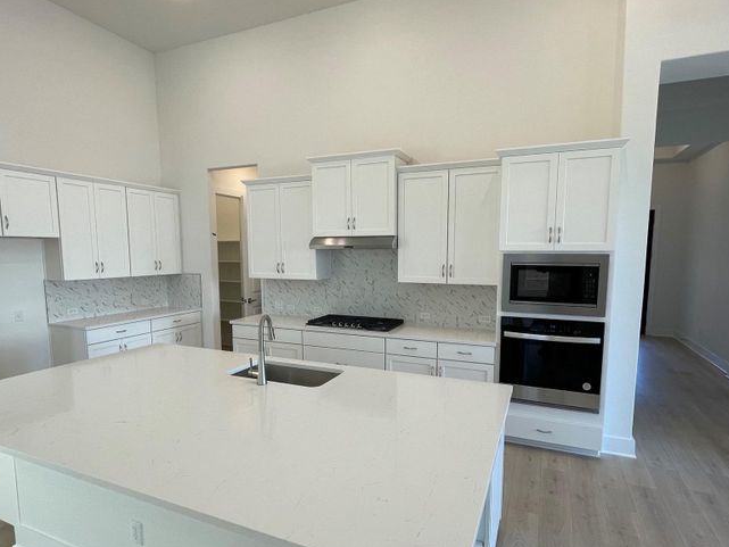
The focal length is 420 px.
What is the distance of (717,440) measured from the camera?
10.6ft

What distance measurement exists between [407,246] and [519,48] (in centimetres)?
187

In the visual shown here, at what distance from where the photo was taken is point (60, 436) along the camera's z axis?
1.49 meters

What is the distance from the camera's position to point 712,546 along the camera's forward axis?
81.2 inches

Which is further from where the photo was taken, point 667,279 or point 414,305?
point 667,279

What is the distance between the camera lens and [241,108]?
4.77 metres

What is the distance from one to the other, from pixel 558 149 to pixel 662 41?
3.14 ft

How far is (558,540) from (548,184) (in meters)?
2.23

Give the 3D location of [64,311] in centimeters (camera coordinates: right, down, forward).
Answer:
(-303, 39, 419)

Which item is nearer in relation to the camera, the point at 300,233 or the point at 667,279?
the point at 300,233

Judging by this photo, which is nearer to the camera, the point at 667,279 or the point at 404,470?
the point at 404,470

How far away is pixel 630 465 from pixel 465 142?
2.85 metres

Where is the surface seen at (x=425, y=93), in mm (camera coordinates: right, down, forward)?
(558, -1627, 3930)

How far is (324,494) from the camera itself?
1.13 meters

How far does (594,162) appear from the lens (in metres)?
2.89

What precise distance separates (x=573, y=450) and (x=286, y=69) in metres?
4.45

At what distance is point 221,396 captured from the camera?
191 centimetres

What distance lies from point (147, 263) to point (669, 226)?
805 cm

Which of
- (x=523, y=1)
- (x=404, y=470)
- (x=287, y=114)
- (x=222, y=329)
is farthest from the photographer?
(x=222, y=329)

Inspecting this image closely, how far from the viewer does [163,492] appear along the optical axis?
114cm

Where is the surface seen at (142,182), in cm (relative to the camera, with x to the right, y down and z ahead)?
(-266, -107, 507)

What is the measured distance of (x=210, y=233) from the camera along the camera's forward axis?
5.02m

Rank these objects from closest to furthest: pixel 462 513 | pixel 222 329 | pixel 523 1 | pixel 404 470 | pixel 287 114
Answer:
1. pixel 462 513
2. pixel 404 470
3. pixel 523 1
4. pixel 287 114
5. pixel 222 329
